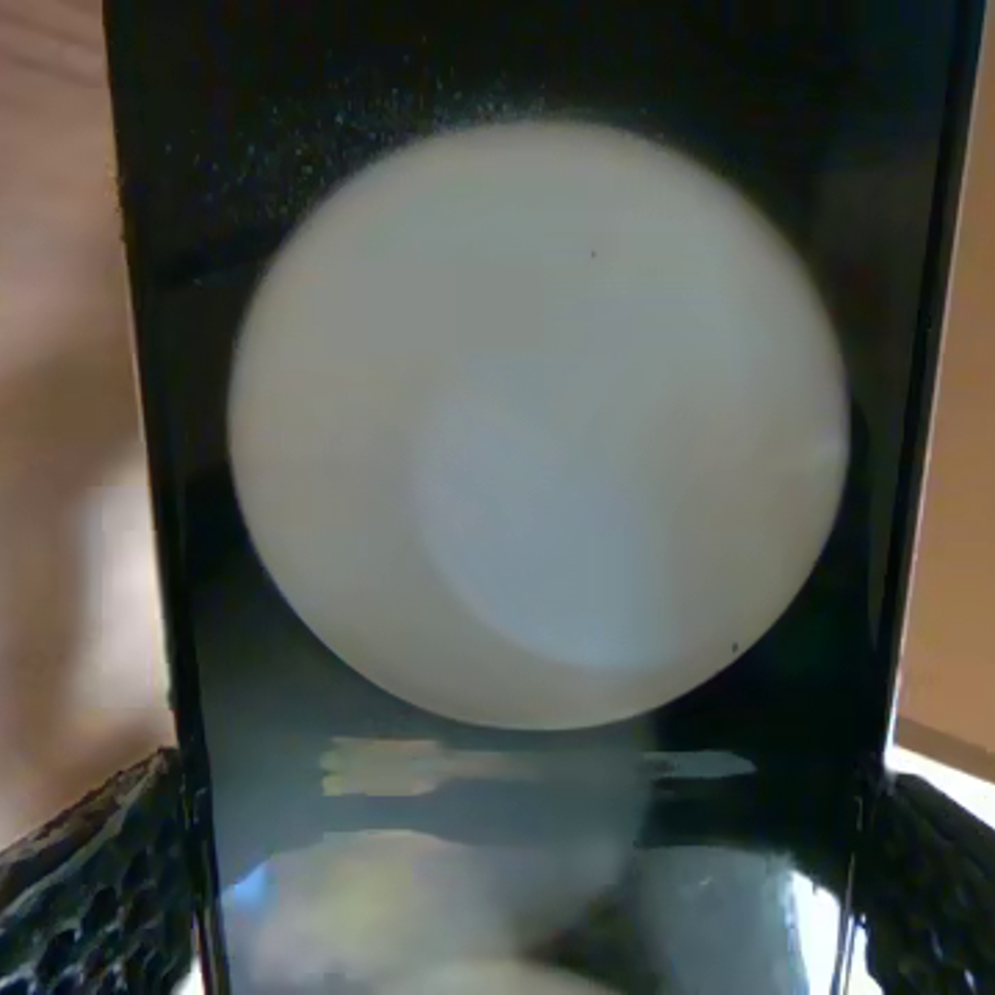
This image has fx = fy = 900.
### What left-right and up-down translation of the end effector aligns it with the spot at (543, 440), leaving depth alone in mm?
1 millimeter to the right, 42 millimeters up

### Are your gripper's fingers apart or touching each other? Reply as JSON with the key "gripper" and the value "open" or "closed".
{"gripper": "open"}

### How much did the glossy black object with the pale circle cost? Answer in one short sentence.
I can't tell its price from the photo.

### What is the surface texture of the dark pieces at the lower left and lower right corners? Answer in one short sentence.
They have a bumpy, pitted texture.

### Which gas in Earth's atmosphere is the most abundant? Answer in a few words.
Nitrogen

